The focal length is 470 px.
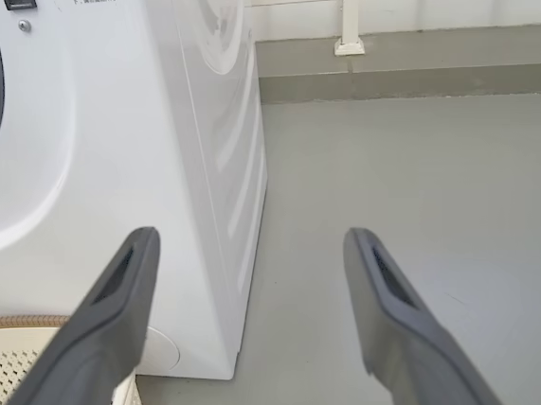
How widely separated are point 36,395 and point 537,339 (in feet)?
2.172

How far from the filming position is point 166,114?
334 millimetres

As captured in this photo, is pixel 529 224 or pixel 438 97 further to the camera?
pixel 438 97

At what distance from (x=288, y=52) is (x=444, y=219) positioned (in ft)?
2.249

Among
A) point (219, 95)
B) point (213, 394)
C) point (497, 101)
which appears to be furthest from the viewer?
point (497, 101)

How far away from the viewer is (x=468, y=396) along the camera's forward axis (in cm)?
6.9

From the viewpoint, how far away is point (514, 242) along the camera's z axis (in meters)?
0.734

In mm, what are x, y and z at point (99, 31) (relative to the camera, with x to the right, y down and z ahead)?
(-113, -112, 298)

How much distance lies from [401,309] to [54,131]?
35.2cm

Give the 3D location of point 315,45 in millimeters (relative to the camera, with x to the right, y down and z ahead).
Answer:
(117, -430, 1290)

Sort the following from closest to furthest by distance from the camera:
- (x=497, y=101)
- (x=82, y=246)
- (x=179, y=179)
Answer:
1. (x=179, y=179)
2. (x=82, y=246)
3. (x=497, y=101)

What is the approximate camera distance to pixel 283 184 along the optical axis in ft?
2.960

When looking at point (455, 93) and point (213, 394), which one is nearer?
point (213, 394)

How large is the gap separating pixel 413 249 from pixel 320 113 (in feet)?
1.608

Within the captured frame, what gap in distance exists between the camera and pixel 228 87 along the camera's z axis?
0.539m

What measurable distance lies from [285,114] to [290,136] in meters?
0.108

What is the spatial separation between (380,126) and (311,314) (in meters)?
0.547

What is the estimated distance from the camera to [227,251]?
1.712 ft

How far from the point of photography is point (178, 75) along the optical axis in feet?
1.143

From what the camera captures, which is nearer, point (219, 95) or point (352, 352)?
point (219, 95)

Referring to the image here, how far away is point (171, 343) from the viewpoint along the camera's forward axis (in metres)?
0.507

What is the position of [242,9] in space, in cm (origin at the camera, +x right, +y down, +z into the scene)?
(-4.0, -26.0, 62.7)

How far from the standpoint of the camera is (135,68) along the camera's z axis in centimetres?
31.2
